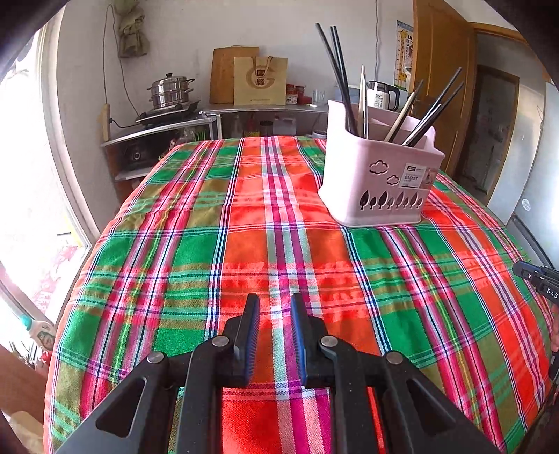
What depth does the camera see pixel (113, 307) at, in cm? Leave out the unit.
15.4
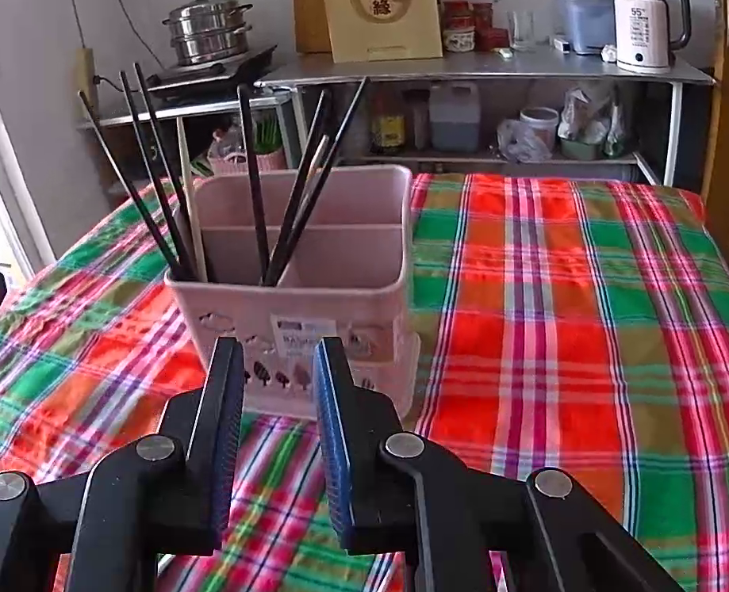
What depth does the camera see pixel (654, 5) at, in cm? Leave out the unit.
83.9
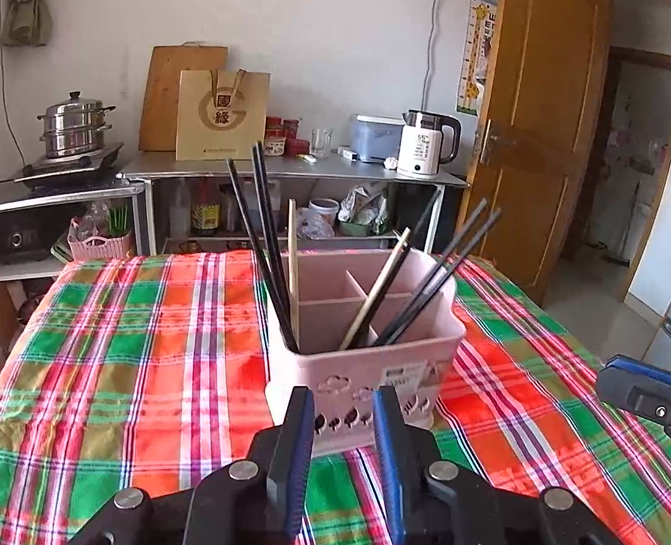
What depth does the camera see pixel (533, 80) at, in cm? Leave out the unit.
124.5
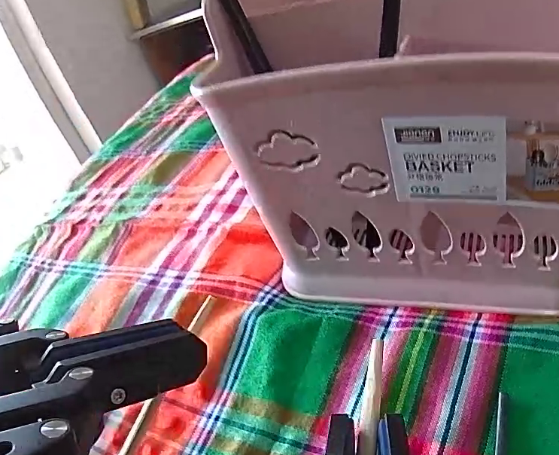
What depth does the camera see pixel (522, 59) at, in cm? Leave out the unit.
10.8
